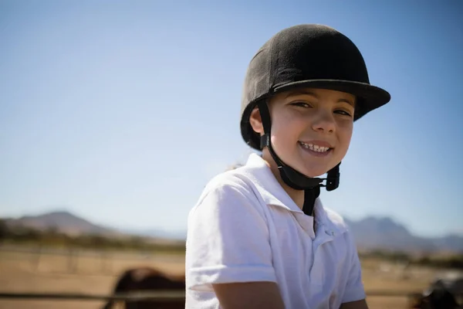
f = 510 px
Query: I need the width of the shirt sleeve at pixel [228, 239].
a: 15.2 cm
b: 25.7 cm
c: 43.6 cm
Result: a: 15.2 cm
Query: If you stretched a string from the shirt sleeve at pixel [228, 239] straight to the helmet chin strap at pixel [294, 174], how long would it be?
a: 40.1 cm
b: 21.5 cm
Result: b: 21.5 cm
Query: Tell me how far into the scene the shirt collar at pixel [280, 194] sits, measured from the camera.
a: 29.6 cm
b: 50.5 cm
c: 86.2 cm
Result: c: 86.2 cm
